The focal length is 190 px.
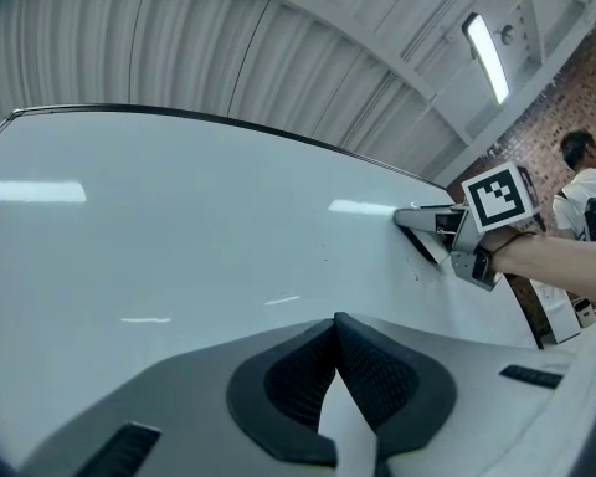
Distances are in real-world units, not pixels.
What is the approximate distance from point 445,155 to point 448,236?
2.891m

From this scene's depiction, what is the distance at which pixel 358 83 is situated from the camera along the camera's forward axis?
116.0 cm

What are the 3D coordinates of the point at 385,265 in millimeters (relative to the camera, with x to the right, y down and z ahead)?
(105, 34, 210)

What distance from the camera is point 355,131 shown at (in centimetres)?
156.9

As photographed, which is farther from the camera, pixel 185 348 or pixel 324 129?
pixel 324 129

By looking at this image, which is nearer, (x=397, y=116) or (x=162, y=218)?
(x=162, y=218)

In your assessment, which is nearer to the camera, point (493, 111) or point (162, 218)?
point (162, 218)

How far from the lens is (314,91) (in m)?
1.189

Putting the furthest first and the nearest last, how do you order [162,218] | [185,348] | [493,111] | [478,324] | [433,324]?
[493,111] → [478,324] → [433,324] → [162,218] → [185,348]

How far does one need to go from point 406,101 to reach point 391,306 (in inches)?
78.73

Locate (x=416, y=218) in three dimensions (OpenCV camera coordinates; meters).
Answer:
(0.168, -0.028, 0.231)

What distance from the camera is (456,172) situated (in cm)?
195.8

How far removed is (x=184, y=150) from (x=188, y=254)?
12.7 centimetres

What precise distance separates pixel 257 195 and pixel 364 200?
16.3 cm

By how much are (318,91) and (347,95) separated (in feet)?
0.827

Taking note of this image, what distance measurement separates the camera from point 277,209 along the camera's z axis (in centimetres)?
19.3

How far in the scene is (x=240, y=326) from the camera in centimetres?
12.2

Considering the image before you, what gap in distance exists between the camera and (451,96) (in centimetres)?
118.8

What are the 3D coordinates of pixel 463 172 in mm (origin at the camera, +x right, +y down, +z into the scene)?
(2274, -918, 1871)

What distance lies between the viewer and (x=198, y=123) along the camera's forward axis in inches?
8.57

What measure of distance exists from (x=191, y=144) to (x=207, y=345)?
0.206 m

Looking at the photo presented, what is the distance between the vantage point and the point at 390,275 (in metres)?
0.203

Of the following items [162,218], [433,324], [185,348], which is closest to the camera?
[185,348]
